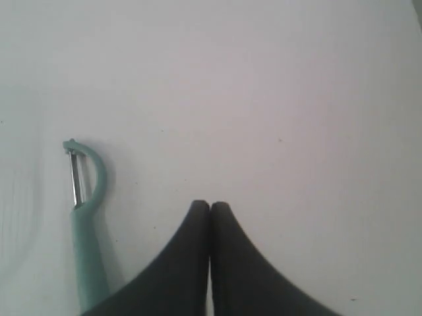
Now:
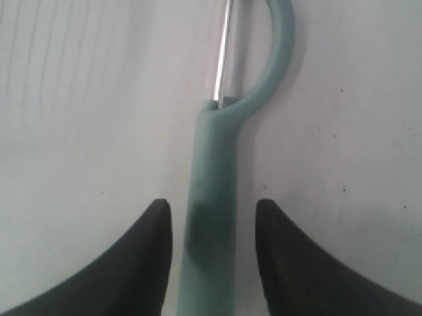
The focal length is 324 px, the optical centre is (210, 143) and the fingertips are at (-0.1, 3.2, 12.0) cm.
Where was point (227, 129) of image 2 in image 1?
[84, 215]
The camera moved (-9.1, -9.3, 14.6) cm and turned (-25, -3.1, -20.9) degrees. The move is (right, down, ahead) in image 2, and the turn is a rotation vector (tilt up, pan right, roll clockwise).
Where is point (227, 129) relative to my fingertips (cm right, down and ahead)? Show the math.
In image 1: (84, 215)
Lens distortion: small
Corrected for the turn = (84, 215) rotated by (25, 3.1, 20.9) degrees = (109, 27)
Parallax in x = 109 - 227 = -118 px
Pixels from centre = 109 - 210 = -101 px
Depth = (focal length × move right - pixels from centre × move ahead) / parallax = (324 × (-9.1) - (-101) × 14.6) / (-118) = (-2948.4 - (-1474.6)) / (-118) = -1473.8 / (-118) = 12.5 cm
Right of the camera = (x - centre x) × depth / focal length = (227 - 210) × 12.5 / 324 = 0.7 cm
Down from the camera = (y - centre y) × depth / focal length = (129 - 143) × 12.5 / 324 = -0.5 cm
Offset = (right, down, depth) - fingertips = (0.7, -0.5, 12.5) - (-0.1, 3.2, 12.0) = (0.8, -3.7, 0.5) cm
Between the fingers? no
